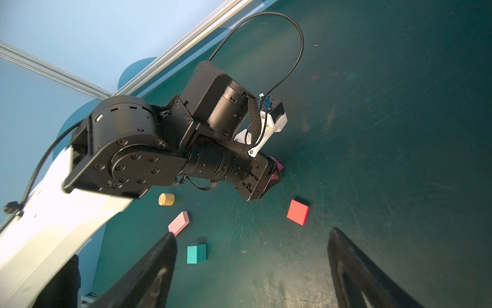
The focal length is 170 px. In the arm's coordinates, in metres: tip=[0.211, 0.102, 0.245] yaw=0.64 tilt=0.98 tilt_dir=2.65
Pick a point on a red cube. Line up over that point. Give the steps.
Red cube: pixel (298, 210)
Spot straight below the gripper: (324, 225)
Offset right in the image ≈ -0.036 m
Offset up in the image ≈ 0.022 m
Image right, in the arm's axes = (cos(yaw), sin(yaw)) = (cos(0.64), sin(0.64)) = (0.802, 0.597)
Image up, in the arm's axes = (-sin(yaw), cos(yaw)) = (-0.597, 0.802)
Move = offset right × image right + offset up × image up = -0.036 × (0.802, 0.597) + 0.022 × (-0.597, 0.802) = (-0.042, -0.004) m
Goal = tip + move = (0.211, 0.102) + (-0.042, -0.004) = (0.169, 0.098) m
Distance to move = √((-0.042)² + (-0.004)²) = 0.042 m
Lined up to begin with (within 0.02 m)? 0.042 ≥ 0.02, so no
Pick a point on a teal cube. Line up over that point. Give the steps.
Teal cube: pixel (197, 251)
Spot straight below the gripper: (324, 225)
Offset right in the image ≈ -0.257 m
Offset up in the image ≈ -0.052 m
Image right, in the arm's axes = (cos(yaw), sin(yaw)) = (cos(0.64), sin(0.64)) = (0.802, 0.597)
Image up, in the arm's axes = (-sin(yaw), cos(yaw)) = (-0.597, 0.802)
Move = offset right × image right + offset up × image up = -0.257 × (0.802, 0.597) + (-0.052) × (-0.597, 0.802) = (-0.175, -0.195) m
Goal = tip + move = (0.211, 0.102) + (-0.175, -0.195) = (0.036, -0.093) m
Distance to move = √((-0.175)² + (-0.195)²) = 0.262 m
Lined up to begin with (within 0.02 m)? 0.262 ≥ 0.02, so no
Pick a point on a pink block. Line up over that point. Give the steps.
Pink block: pixel (180, 222)
Spot straight below the gripper: (324, 225)
Offset right in the image ≈ -0.337 m
Offset up in the image ≈ -0.001 m
Image right, in the arm's axes = (cos(yaw), sin(yaw)) = (cos(0.64), sin(0.64)) = (0.802, 0.597)
Image up, in the arm's axes = (-sin(yaw), cos(yaw)) = (-0.597, 0.802)
Move = offset right × image right + offset up × image up = -0.337 × (0.802, 0.597) + (-0.001) × (-0.597, 0.802) = (-0.270, -0.202) m
Goal = tip + move = (0.211, 0.102) + (-0.270, -0.202) = (-0.059, -0.100) m
Distance to move = √((-0.270)² + (-0.202)²) = 0.337 m
Lined up to begin with (within 0.02 m)? 0.337 ≥ 0.02, so no
